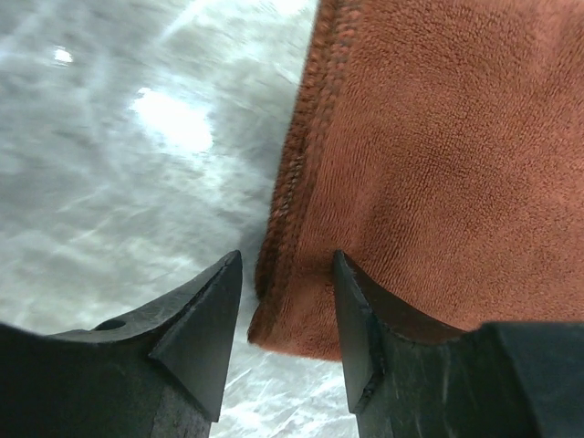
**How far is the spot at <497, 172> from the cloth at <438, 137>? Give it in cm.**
2.7

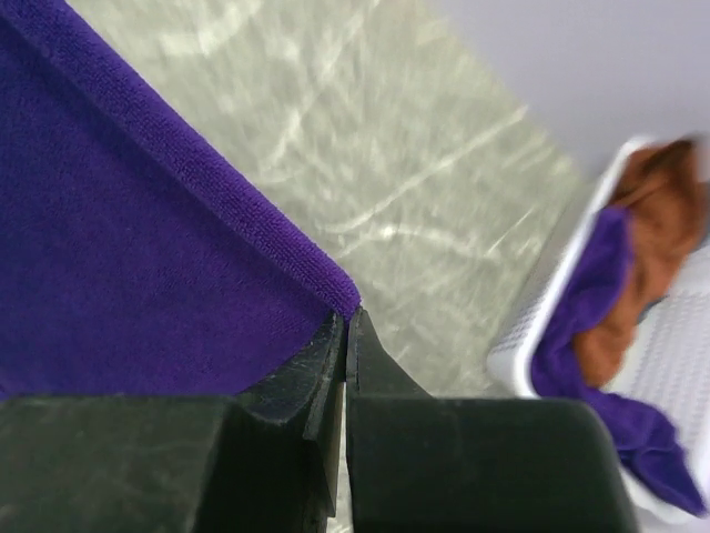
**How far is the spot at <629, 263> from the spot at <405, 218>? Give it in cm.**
24.0

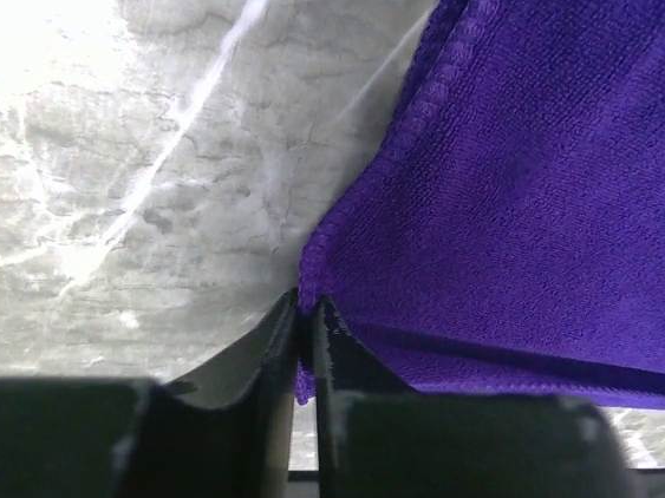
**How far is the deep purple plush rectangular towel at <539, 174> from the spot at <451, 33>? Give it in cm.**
5.0

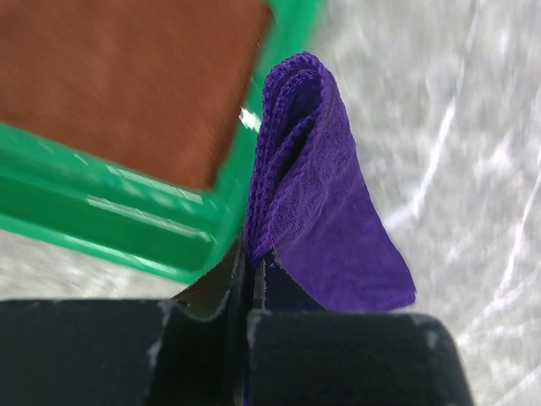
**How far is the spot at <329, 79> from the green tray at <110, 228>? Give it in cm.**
19.5

